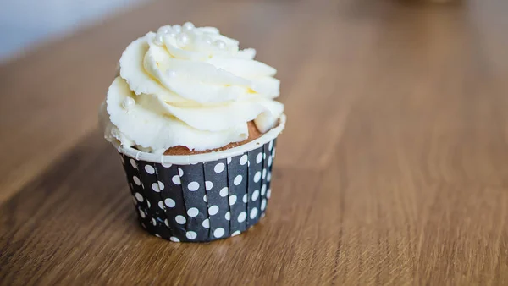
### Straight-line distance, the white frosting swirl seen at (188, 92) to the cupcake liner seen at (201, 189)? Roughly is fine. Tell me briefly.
Roughly 0.04 m in a straight line.

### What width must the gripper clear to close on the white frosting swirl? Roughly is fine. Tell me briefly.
0.06 m, roughly.

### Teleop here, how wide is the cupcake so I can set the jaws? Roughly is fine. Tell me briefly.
Maybe 0.07 m.

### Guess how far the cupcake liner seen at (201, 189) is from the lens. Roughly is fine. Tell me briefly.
Roughly 0.31 m from the viewpoint.

